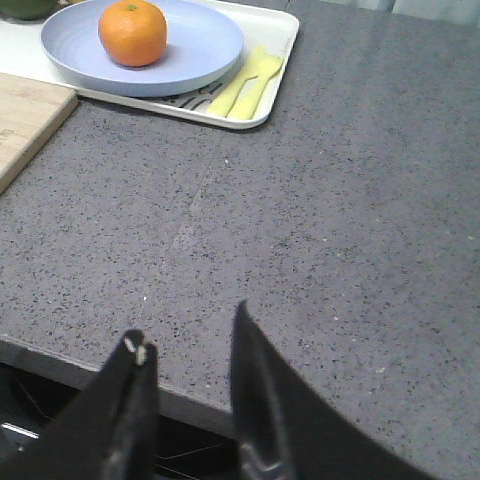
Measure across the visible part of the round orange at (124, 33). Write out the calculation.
True size ≈ 7.2 cm
Edge pixels: (98, 33), (166, 33)
Size in pixels = 166 − 98 = 68 px
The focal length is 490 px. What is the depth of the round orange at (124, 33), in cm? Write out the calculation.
Distance from the camera = focal length × true size / size in pixels = 490 × 7.2 / 68 = 51.9 cm
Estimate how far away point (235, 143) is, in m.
0.478
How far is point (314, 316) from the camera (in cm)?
34.6
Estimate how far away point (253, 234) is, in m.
0.396
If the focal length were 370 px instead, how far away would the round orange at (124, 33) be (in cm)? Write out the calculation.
Distance from the camera = focal length × true size / size in pixels = 370 × 7.2 / 68 = 39.2 cm
